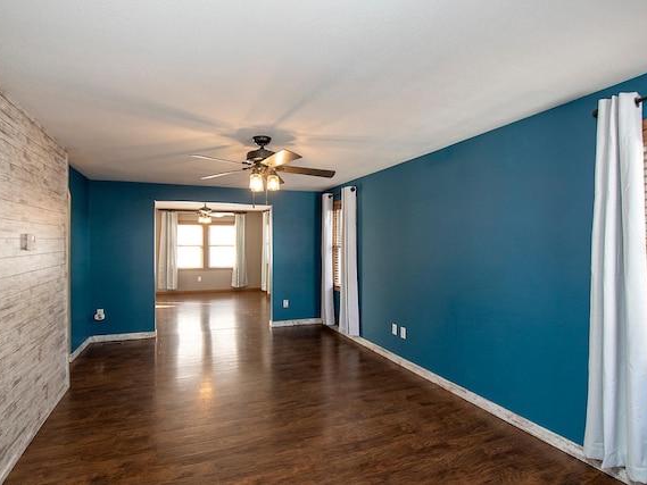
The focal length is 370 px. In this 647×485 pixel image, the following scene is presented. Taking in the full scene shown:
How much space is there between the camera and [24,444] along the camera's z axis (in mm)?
2566

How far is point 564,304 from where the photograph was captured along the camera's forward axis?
8.84 feet

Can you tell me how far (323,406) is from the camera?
335 cm

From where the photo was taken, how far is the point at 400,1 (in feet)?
4.95

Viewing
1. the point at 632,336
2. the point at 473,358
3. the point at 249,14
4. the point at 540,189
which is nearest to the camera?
the point at 249,14

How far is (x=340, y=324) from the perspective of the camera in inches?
228

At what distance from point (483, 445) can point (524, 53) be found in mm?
2581

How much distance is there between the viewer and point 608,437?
7.49ft

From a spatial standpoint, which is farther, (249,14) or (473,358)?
(473,358)

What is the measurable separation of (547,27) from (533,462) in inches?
103

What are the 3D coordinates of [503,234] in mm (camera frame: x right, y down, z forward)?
(1536, -68, 3226)

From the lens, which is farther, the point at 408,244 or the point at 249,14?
the point at 408,244

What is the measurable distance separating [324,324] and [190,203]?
10.2 feet

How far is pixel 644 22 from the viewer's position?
171cm

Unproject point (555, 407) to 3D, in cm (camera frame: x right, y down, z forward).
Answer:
(168, 120, 275)

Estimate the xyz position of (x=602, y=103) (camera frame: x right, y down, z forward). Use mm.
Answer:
(1689, -842, 2307)

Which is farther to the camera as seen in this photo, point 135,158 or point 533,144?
point 135,158

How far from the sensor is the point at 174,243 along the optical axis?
9.83 m

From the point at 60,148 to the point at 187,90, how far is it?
2132mm

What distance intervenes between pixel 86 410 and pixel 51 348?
0.63 metres

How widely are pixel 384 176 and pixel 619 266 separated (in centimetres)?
299

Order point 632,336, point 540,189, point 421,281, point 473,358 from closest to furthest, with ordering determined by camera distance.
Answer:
point 632,336 → point 540,189 → point 473,358 → point 421,281

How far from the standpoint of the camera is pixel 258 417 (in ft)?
10.2
